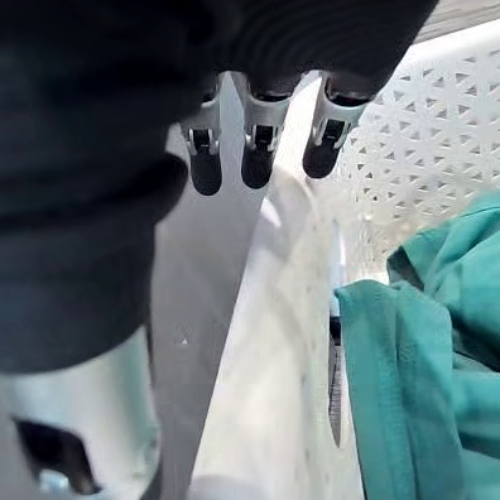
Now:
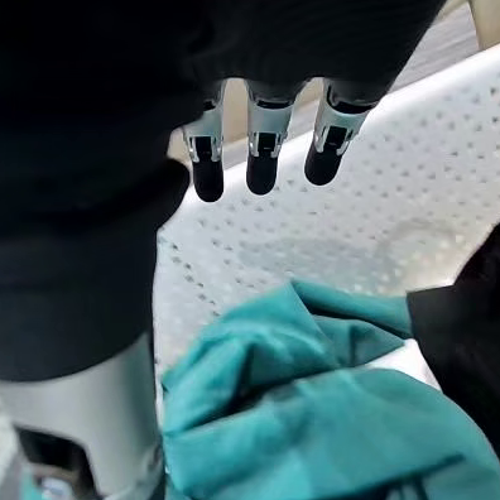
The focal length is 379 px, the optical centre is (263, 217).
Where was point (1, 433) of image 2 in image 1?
[312, 216]
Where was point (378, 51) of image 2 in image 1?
on the gripper
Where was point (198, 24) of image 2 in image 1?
on the gripper
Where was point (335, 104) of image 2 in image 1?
on the gripper
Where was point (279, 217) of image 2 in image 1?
out of view
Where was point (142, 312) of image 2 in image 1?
on the gripper
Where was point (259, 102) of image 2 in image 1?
on the gripper
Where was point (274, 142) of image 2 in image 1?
on the gripper
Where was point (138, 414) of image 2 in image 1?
on the gripper
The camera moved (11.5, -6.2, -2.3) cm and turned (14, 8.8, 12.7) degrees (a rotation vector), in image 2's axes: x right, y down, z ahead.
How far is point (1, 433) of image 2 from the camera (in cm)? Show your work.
Match in image 1: (312, 216)
Lens distortion: small
Corrected for the turn = (312, 216) rotated by (-14, -8.8, -12.7) degrees = (263, 305)
Shift in x = 263 - 1 = 262 px
Pixels from centre = 263 - 263 = 0 px
Depth = (focal length * move right - pixels from centre * move ahead) / shift = (379 * 11.5 - 0 * (-2.3)) / 262 = (4358.5 - 0) / 262 = 4358.5 / 262 = 16.6 cm
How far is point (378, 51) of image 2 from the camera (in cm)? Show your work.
Match in image 1: it moves with the camera, so can't triangulate
Estimated depth ≈ 7.1 cm
